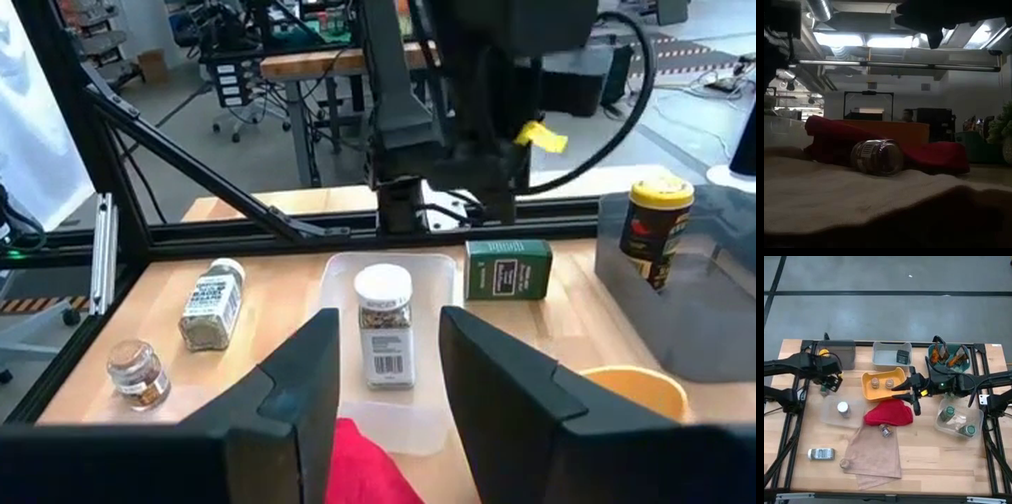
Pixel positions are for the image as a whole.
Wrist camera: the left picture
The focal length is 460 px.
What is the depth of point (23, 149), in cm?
256.0
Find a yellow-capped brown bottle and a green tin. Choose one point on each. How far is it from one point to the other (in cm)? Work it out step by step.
Yellow-capped brown bottle: pixel (653, 230), depth ≈ 42.5 cm
Green tin: pixel (508, 268), depth ≈ 46.6 cm
Difference across the image ≈ 12.8 cm
Depth difference = 46.6 - 42.5 = 4.1 cm
Total distance = √(difference across the image² + depth difference²) = √(12.8² + 4.1²) = 13.4 cm
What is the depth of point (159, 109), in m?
3.974
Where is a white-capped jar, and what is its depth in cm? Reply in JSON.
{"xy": [386, 325], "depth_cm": 35.9}
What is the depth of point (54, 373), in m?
0.470
